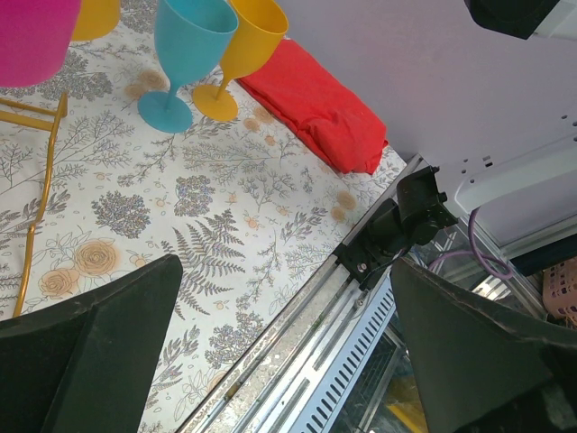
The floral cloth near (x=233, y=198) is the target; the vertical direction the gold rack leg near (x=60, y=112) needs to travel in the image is down.
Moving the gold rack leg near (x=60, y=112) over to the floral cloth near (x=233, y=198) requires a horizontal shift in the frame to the right.
